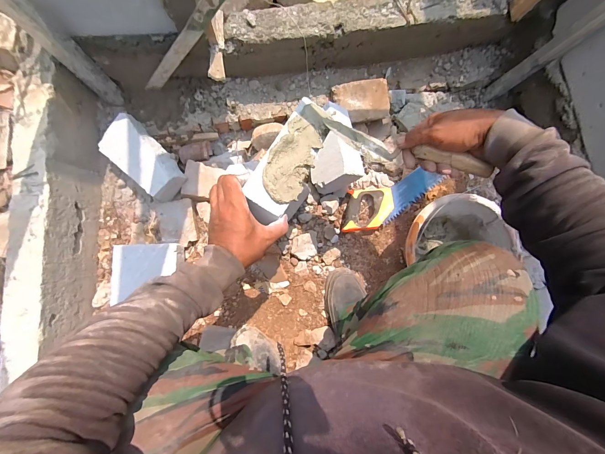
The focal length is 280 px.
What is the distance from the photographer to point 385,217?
0.757m

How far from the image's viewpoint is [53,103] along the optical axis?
0.604m

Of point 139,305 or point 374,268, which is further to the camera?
point 374,268

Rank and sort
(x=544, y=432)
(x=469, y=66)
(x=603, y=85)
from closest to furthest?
(x=544, y=432) < (x=603, y=85) < (x=469, y=66)

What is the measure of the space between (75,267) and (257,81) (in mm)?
658

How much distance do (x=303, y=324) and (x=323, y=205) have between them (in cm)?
32.5

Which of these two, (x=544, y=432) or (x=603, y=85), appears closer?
(x=544, y=432)

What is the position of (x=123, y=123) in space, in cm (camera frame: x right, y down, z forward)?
(-43.1, -24.9, 68.3)

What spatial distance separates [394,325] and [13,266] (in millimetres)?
724

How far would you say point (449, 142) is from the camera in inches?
15.84

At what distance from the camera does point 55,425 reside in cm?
24.2

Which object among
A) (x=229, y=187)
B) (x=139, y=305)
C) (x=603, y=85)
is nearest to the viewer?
(x=139, y=305)

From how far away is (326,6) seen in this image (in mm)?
666

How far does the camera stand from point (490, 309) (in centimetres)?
30.0

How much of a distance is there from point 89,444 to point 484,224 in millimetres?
781

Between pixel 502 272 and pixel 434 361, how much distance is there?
12.7 centimetres

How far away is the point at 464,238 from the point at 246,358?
2.081 ft

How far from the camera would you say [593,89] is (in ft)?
2.175

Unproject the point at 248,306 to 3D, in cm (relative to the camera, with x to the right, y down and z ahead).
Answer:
(-14.5, 21.2, 75.8)

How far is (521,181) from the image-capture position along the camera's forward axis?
360 millimetres

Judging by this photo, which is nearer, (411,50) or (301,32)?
(301,32)

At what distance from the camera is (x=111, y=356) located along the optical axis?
0.285 metres

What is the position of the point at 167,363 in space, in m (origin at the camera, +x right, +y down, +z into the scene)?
(-0.179, 0.182, 0.378)
